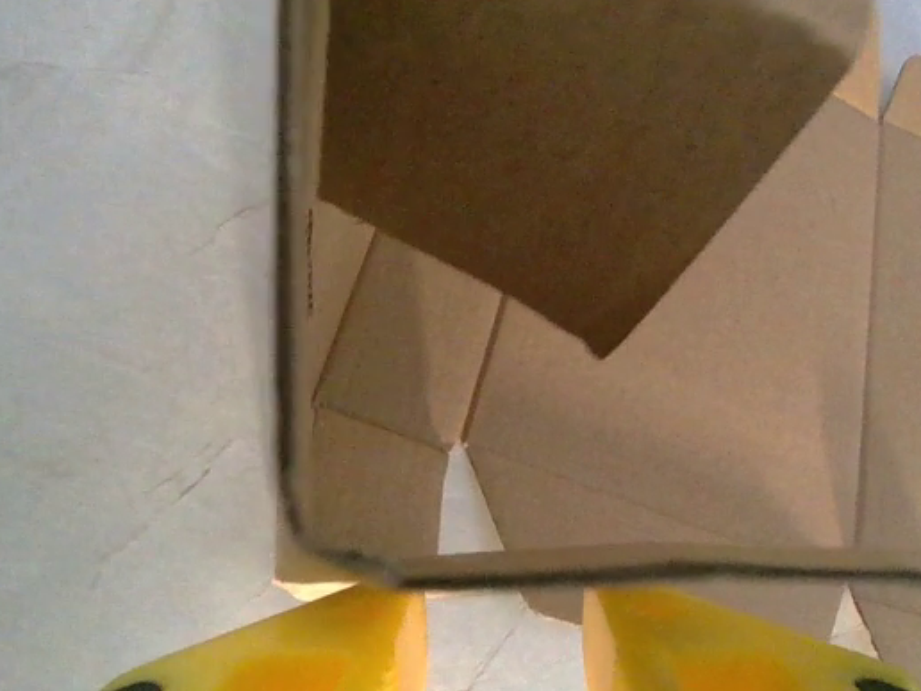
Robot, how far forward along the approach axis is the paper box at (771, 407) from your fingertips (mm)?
129 millimetres.
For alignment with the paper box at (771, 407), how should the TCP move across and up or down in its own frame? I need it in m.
Right 0.088 metres / down 0.046 metres.
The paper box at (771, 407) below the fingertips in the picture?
No.
